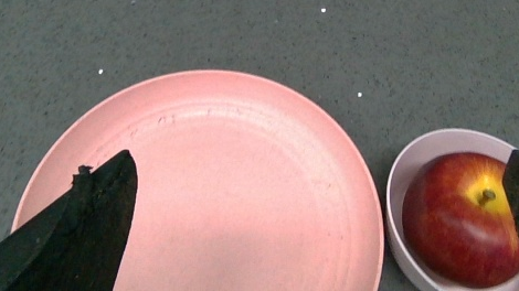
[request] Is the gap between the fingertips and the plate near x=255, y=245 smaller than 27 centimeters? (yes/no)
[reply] Yes
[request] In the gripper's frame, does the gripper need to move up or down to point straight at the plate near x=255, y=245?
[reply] Down
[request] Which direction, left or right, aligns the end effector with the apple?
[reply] Right
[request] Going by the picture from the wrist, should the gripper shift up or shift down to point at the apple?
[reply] Down
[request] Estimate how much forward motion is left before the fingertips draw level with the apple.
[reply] 10.4 centimeters
